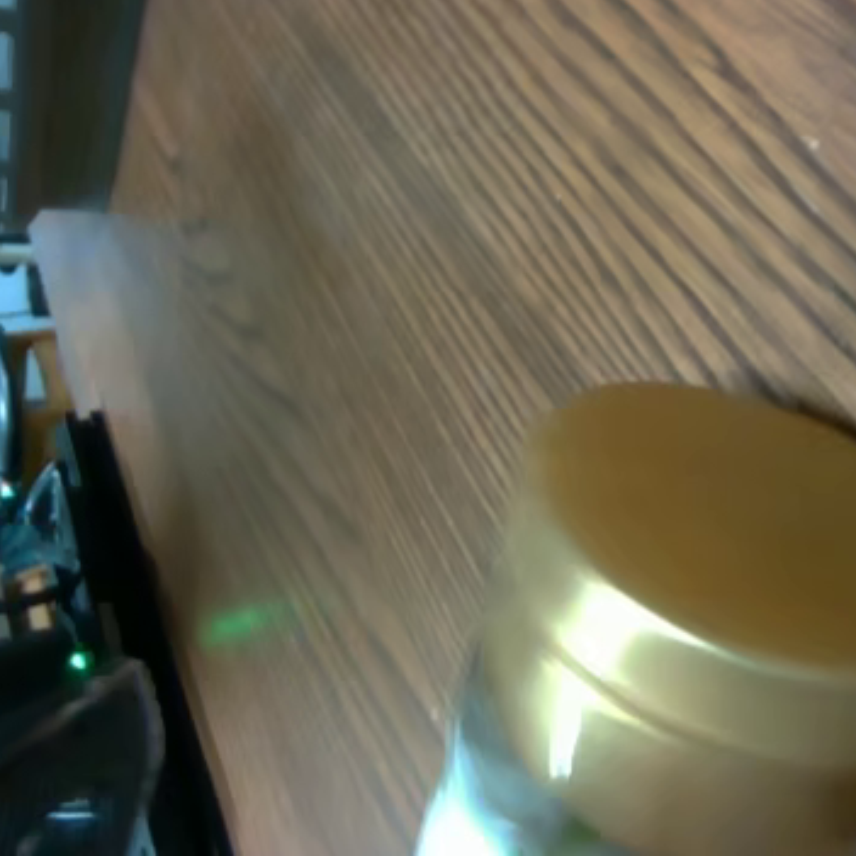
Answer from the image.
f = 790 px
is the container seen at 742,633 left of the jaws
no
